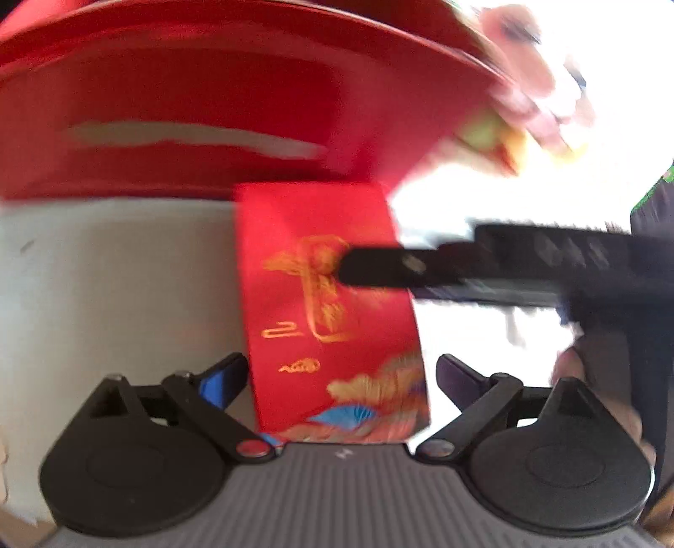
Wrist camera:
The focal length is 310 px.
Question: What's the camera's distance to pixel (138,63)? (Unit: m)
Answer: 0.072 metres

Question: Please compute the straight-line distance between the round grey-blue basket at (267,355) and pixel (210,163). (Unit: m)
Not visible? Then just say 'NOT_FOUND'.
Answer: NOT_FOUND

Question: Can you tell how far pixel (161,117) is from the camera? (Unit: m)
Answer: 0.102 metres

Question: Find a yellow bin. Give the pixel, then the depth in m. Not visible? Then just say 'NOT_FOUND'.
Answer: NOT_FOUND

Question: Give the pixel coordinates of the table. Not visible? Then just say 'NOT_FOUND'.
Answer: (118,287)

